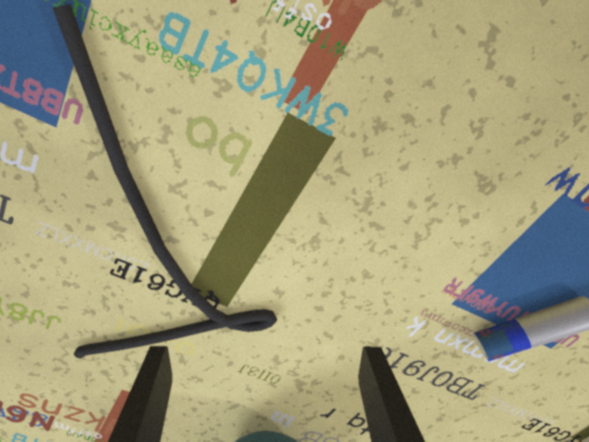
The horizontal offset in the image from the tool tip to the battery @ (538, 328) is 12.5 centimetres right.
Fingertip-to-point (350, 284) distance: 6.5 centimetres.
